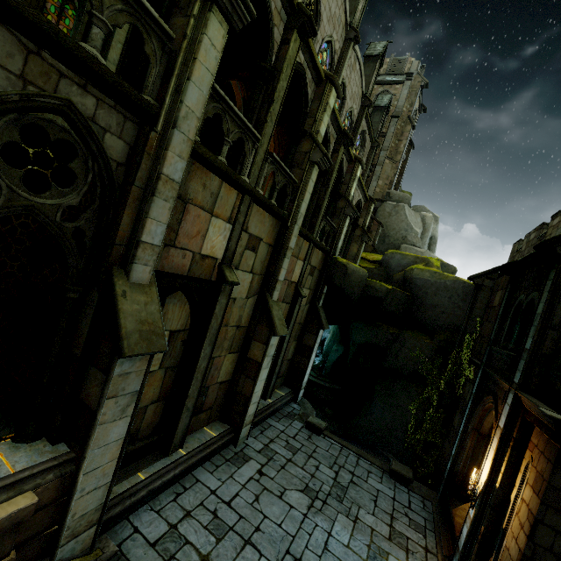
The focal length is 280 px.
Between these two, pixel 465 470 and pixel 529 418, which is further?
pixel 465 470

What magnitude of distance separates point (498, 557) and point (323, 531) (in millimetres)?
4233

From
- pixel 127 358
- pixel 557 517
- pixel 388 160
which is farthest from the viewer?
pixel 388 160

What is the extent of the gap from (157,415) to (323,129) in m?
11.3

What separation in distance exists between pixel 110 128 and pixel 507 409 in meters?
11.2

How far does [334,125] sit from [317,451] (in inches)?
567

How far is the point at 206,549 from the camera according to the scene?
652cm

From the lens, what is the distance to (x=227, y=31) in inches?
220

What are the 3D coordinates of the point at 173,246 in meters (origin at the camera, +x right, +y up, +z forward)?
(-2.52, 0.79, 6.59)

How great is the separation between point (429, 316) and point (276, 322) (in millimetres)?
12986

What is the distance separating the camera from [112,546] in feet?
19.2

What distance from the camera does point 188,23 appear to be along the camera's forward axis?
16.7 ft

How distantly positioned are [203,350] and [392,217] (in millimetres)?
25490

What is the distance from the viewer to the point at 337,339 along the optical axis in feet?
77.5

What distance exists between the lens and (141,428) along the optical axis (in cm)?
739

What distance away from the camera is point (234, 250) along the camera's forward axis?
859cm

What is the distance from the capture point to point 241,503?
804 centimetres

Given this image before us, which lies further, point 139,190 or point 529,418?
point 529,418

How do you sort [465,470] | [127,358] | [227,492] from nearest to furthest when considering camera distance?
[127,358] < [227,492] < [465,470]

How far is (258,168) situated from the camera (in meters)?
8.47

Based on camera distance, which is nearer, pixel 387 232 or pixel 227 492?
pixel 227 492

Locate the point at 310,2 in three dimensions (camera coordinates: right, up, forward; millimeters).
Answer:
(1486, 13674, 13781)

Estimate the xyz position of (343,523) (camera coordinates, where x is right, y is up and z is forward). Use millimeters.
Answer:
(1896, -7358, 8484)
